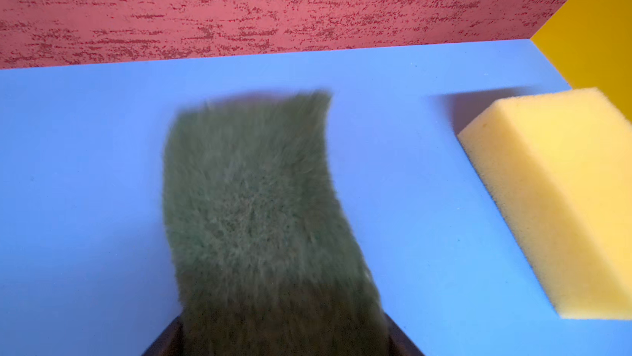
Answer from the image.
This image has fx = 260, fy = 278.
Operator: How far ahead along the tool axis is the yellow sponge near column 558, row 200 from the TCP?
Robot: ~1.4 inches
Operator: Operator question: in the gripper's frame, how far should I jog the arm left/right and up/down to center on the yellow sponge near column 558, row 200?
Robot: 4.9 inches to the right; 1.2 inches up
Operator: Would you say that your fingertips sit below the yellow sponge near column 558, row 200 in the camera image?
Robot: yes
